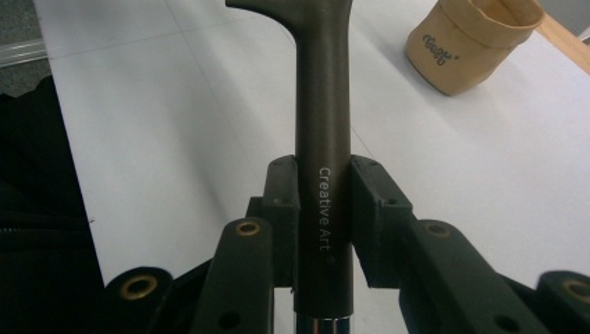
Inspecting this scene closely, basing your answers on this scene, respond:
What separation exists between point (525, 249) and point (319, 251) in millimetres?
221

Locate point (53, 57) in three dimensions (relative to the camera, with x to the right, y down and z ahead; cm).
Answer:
(-19.5, -8.8, 24.3)

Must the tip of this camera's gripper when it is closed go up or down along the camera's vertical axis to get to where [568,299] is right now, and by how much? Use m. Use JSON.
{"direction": "down", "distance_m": 0.016}

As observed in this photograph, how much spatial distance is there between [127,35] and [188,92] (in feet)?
0.28

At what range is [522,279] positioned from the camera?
0.697 feet

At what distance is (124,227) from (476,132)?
0.962 ft

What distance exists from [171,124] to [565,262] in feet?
1.02

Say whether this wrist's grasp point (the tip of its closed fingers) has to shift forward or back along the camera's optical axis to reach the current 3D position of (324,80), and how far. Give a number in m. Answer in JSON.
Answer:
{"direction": "back", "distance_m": 0.023}

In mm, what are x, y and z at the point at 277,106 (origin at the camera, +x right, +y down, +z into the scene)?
(-14, -50, 254)

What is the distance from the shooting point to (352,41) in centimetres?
30.8

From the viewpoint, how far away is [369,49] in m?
0.31

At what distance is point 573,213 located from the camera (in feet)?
0.81

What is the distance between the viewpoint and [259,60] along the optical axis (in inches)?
10.85

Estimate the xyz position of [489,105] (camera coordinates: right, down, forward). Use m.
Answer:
(0.190, -0.060, 0.293)

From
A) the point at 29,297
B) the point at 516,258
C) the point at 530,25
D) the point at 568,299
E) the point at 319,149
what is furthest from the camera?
the point at 530,25

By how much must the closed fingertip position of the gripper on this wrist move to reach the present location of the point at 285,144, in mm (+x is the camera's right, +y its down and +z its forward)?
(-15, -24, 125)

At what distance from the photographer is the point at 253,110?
0.25 meters

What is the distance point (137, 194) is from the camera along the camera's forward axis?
0.661 ft

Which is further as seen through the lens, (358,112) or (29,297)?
(358,112)

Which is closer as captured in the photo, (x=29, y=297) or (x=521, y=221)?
(x=29, y=297)

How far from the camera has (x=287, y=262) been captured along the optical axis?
0.230 ft

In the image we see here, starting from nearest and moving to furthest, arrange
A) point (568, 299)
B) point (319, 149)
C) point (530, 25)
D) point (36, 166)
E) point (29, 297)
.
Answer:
1. point (568, 299)
2. point (319, 149)
3. point (29, 297)
4. point (530, 25)
5. point (36, 166)

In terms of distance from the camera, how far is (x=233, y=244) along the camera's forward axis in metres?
0.06

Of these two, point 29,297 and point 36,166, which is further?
point 36,166

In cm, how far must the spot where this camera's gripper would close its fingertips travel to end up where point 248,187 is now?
11.2

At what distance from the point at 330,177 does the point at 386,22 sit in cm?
30.7

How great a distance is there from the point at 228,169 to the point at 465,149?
7.92 inches
